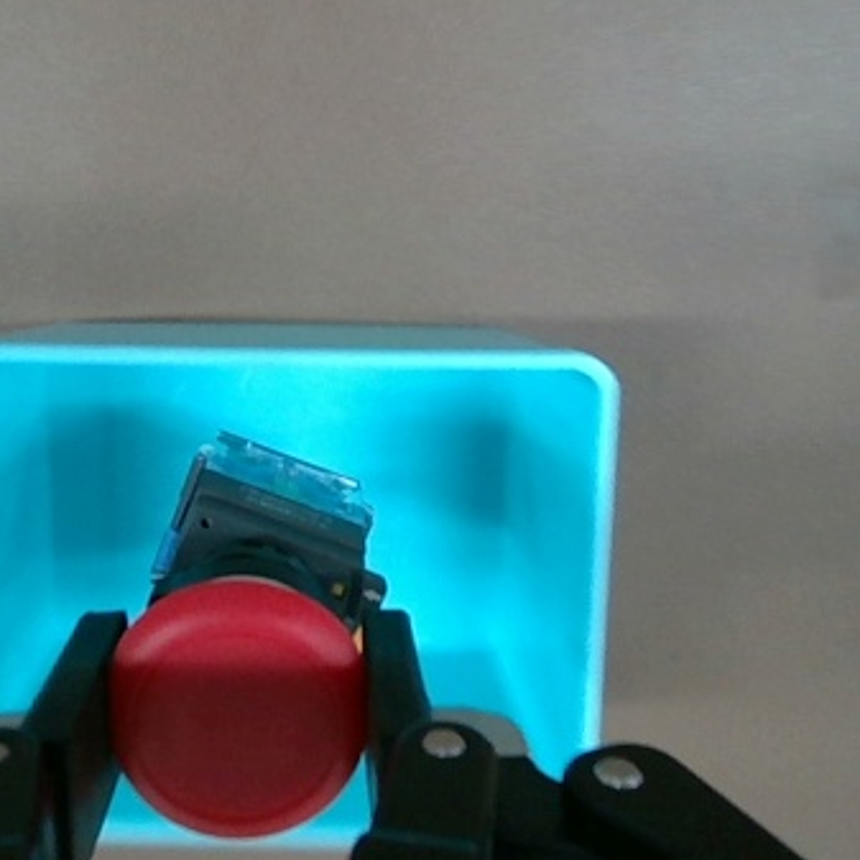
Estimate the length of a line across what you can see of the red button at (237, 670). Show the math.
Physical size ≈ 3.7 cm
Opposite edges: (237, 580), (237, 835)
Apparent size = 835 - 580 = 255 px
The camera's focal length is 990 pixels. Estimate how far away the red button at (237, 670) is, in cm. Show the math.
Depth = focal length * physical size / apparent size = 990 * 3.7 / 255 = 14.4 cm
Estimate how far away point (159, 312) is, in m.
0.265
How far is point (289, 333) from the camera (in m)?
0.246
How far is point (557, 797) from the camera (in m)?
0.112
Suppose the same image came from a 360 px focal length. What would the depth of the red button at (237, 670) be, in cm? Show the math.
Depth = focal length * physical size / apparent size = 360 * 3.7 / 255 = 5.2 cm
